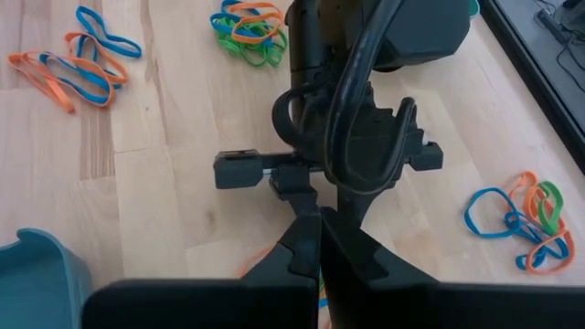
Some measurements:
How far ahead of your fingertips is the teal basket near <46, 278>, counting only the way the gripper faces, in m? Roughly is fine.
0.08
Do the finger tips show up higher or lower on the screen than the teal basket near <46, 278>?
higher
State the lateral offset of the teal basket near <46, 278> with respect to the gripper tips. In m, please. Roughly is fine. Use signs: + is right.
-0.19
